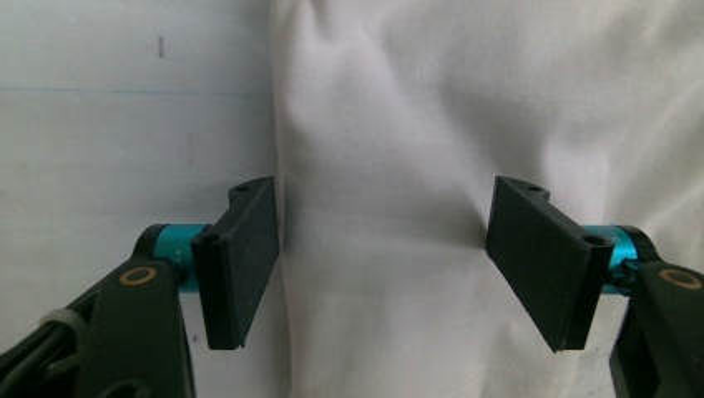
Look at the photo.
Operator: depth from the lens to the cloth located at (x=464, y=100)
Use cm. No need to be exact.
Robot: roughly 10 cm
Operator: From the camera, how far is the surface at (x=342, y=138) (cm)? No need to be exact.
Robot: roughly 9 cm
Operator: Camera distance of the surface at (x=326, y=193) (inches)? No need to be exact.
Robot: roughly 4 in
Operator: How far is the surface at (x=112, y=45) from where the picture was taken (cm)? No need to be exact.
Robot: roughly 9 cm
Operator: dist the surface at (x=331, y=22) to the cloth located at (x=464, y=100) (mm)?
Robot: roughly 43 mm
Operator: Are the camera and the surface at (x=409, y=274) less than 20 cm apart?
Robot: yes
